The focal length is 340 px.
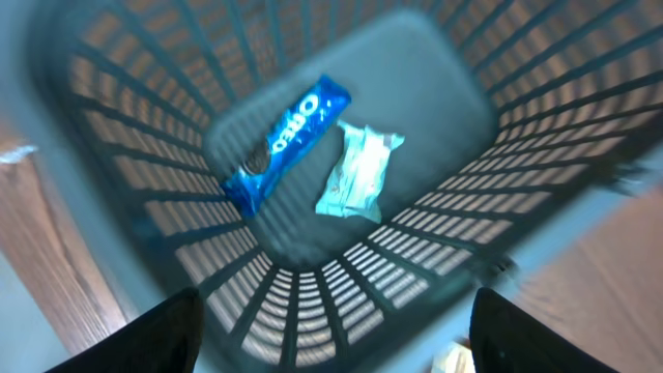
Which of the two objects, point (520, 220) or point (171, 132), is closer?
point (520, 220)

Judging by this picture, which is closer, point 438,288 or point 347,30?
point 438,288

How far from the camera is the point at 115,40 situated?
231 millimetres

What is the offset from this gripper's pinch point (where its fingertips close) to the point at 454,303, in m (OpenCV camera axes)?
(0.069, 0.031, 0.093)

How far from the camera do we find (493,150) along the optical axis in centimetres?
42.1

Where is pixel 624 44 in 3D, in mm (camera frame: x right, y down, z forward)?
(250, -124, 286)

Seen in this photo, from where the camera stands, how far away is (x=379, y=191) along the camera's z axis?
1.307ft

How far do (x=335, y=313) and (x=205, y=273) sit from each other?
10.5cm

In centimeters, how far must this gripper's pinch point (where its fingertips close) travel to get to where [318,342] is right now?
15.0

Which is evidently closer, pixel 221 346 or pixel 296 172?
pixel 221 346

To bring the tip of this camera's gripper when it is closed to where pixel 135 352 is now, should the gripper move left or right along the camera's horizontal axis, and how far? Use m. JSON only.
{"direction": "left", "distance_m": 0.037}

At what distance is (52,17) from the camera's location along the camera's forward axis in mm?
193

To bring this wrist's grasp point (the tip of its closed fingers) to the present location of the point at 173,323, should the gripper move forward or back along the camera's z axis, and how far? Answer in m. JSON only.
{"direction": "back", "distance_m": 0.017}

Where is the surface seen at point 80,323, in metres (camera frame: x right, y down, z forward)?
(-0.316, 0.170, 0.416)

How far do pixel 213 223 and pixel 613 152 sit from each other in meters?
0.312

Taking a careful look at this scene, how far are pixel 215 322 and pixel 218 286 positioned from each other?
34 millimetres

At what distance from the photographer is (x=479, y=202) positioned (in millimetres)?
300

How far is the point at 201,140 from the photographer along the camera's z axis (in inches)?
15.95

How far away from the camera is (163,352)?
7.5cm

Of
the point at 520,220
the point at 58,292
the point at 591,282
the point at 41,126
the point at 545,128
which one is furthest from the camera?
the point at 591,282

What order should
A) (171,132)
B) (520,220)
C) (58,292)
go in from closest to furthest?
(520,220) < (171,132) < (58,292)

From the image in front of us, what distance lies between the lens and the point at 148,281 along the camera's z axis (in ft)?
0.554

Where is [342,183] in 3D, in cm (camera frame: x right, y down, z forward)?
(1.1, -0.5, 40.1)

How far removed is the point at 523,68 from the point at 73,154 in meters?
0.430

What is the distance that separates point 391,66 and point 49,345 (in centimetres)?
56.0

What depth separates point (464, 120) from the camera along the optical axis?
45.7 cm

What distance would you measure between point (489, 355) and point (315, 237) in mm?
353
